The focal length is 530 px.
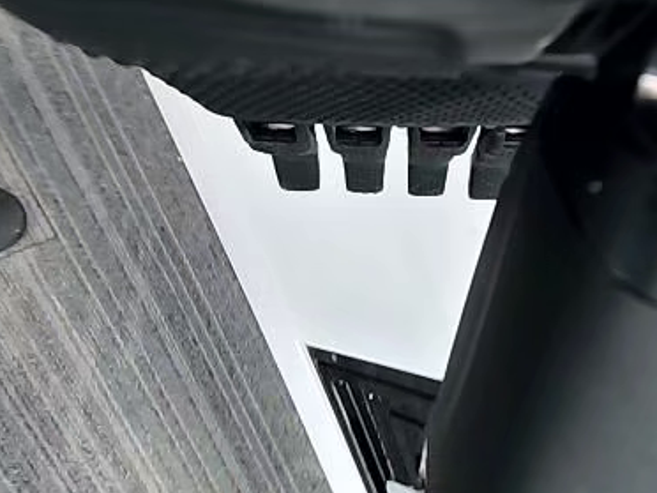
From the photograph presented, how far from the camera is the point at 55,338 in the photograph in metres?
0.587

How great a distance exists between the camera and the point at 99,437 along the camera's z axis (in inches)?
23.82

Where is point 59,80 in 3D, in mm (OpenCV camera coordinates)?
(-265, -165, 586)

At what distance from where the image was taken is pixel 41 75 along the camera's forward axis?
0.579 metres

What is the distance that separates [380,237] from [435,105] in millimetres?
298

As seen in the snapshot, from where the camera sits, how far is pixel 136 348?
625 millimetres

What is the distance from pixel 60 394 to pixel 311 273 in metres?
0.307

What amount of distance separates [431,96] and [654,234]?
43mm

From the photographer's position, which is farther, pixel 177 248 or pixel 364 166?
pixel 177 248

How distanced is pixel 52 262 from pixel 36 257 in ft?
0.047

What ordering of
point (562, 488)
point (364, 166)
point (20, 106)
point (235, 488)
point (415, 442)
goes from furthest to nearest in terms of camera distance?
point (235, 488) > point (20, 106) > point (415, 442) > point (364, 166) > point (562, 488)

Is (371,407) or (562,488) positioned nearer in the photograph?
(562,488)

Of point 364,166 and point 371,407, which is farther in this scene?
point 371,407

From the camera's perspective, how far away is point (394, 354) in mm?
431

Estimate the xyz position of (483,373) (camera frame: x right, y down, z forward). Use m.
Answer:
(0.016, 0.013, 0.052)

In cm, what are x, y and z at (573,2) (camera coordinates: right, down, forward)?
(2.0, -2.0, 4.3)

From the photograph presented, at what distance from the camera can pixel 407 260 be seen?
361 millimetres

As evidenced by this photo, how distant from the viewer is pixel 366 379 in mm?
499

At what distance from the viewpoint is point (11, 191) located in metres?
0.570

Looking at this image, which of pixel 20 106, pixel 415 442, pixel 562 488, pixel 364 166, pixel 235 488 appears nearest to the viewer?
pixel 562 488

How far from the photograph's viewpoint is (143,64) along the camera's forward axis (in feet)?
0.231

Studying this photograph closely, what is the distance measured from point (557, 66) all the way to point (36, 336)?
62.4cm

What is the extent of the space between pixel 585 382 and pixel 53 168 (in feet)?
2.049
